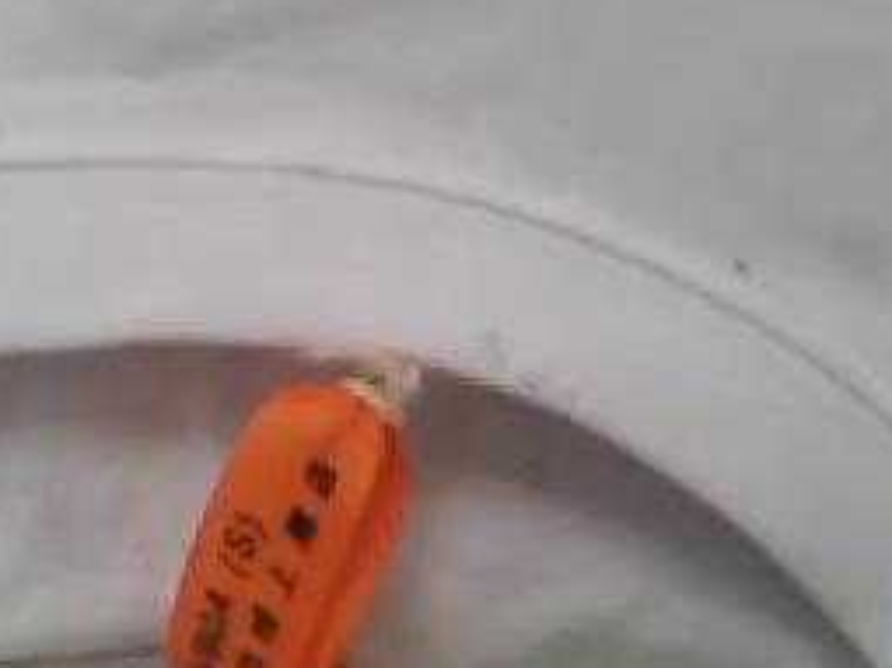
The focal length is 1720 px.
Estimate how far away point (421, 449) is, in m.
0.169
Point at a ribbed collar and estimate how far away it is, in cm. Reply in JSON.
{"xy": [197, 243], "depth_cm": 16.5}
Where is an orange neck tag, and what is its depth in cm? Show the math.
Location: (288, 554)
Edge pixels: (208, 509), (384, 579)
Size in pixels = sqrt((384 - 208)^2 + (579 - 509)^2) = 189 px
Actual size: about 1.7 cm
Depth = focal length * actual size / size in pixels = 1720 * 1.7 / 189 = 15.5 cm
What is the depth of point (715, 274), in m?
0.166
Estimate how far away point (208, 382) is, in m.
0.172
